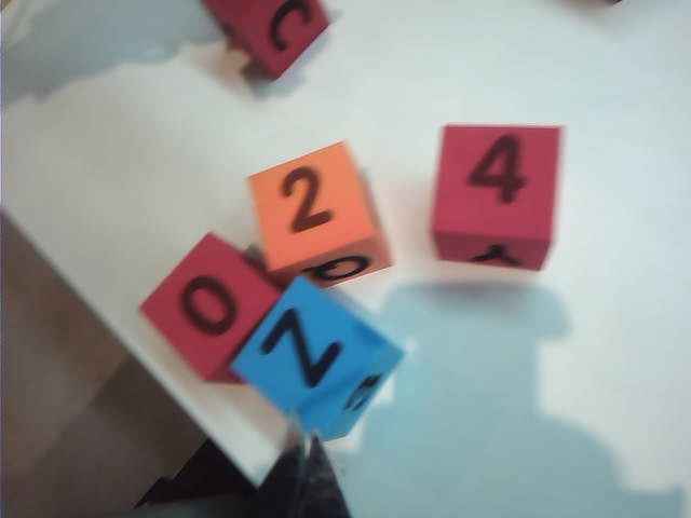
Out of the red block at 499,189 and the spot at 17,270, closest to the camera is the red block at 499,189.
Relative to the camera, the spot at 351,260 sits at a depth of 23.3 cm.
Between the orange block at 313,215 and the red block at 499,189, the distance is 8.1 cm.
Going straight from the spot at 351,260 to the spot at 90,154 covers 21.5 cm.
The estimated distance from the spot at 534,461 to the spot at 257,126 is 23.7 cm.
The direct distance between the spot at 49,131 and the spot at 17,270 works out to 112.7 cm.
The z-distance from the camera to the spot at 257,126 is 30.5 cm.
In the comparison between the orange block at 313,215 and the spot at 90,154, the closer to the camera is the orange block at 313,215.
